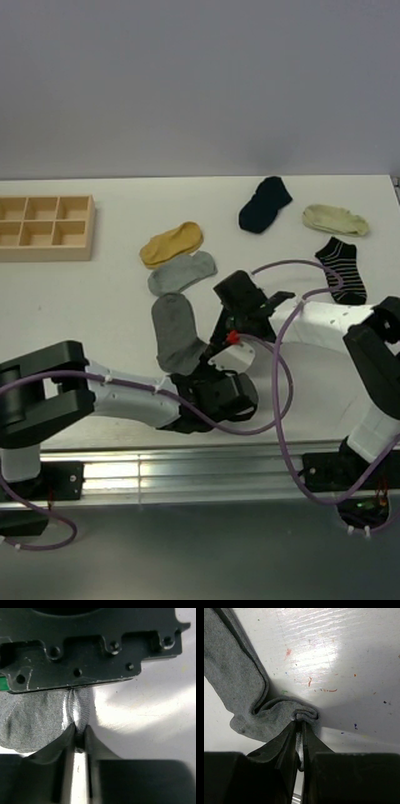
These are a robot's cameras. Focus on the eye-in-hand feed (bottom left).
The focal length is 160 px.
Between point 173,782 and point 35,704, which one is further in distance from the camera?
point 35,704

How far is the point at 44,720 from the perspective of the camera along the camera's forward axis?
0.162m

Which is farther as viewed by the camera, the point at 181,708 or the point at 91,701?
the point at 91,701

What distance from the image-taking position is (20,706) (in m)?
0.164

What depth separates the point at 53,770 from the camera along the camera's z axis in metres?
0.054

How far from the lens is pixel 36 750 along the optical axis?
165mm

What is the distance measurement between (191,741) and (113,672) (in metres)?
0.105

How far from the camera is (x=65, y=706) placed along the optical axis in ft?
0.493

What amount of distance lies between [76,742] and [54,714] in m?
0.039

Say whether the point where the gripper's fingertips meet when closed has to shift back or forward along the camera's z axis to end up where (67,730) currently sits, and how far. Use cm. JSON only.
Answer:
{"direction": "back", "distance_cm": 2.9}

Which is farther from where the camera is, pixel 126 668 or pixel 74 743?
pixel 74 743

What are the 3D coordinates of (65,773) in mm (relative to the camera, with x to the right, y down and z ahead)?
(-17, 35, 82)

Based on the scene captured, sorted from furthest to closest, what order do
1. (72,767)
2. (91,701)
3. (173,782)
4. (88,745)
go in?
1. (91,701)
2. (72,767)
3. (88,745)
4. (173,782)

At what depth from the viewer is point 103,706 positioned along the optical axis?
152 millimetres

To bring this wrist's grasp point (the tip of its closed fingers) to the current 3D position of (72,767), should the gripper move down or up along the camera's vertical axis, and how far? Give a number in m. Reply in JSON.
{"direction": "down", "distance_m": 0.026}

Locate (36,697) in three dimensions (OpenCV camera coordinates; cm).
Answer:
(-6.5, -0.9, 16.4)

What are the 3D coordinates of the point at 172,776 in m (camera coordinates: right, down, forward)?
(0.015, 0.014, 0.033)

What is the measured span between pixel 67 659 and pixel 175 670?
10.9cm

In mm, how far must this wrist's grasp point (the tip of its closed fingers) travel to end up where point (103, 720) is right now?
22

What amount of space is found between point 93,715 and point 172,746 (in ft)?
0.239

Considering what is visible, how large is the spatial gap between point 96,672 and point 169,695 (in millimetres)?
96

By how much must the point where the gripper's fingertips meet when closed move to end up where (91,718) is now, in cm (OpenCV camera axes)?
(0.9, -0.6, 0.7)

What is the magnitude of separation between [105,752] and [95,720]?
0.072m

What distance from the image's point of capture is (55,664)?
58 mm

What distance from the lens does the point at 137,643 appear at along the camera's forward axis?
0.206 feet

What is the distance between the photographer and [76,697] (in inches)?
5.63

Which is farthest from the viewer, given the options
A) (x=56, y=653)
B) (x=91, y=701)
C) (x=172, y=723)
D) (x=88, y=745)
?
(x=91, y=701)
